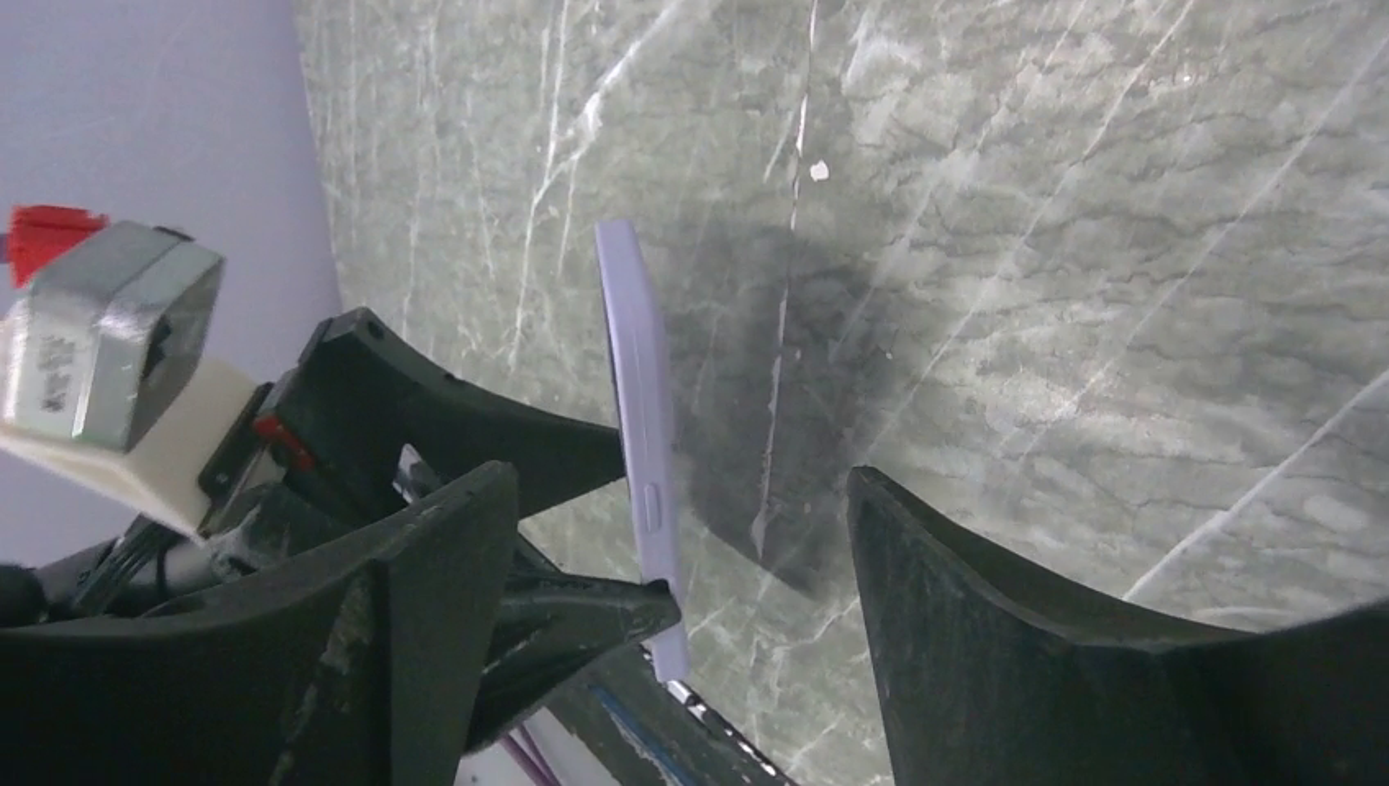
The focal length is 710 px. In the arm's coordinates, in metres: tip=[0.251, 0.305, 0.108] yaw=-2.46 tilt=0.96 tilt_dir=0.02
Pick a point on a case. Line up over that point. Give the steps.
Case: pixel (639, 411)
Spot straight below the gripper: (933, 381)
Gap right in the picture ≈ -0.029 m
Gap up in the picture ≈ 0.003 m
Picture right, in the arm's axes = (cos(yaw), sin(yaw)) = (cos(-2.46), sin(-2.46)) = (-0.777, -0.630)
Picture up, in the arm's axes = (-sin(yaw), cos(yaw)) = (0.630, -0.777)
Move = gap right × picture right + gap up × picture up = -0.029 × (-0.777, -0.630) + 0.003 × (0.630, -0.777) = (0.024, 0.016) m
New position = tip + move = (0.251, 0.305) + (0.024, 0.016) = (0.275, 0.321) m
Distance to move = √(0.024² + 0.016²) = 0.029 m
Lined up before the move (within 0.02 m)? 0.029 ≥ 0.02, so no
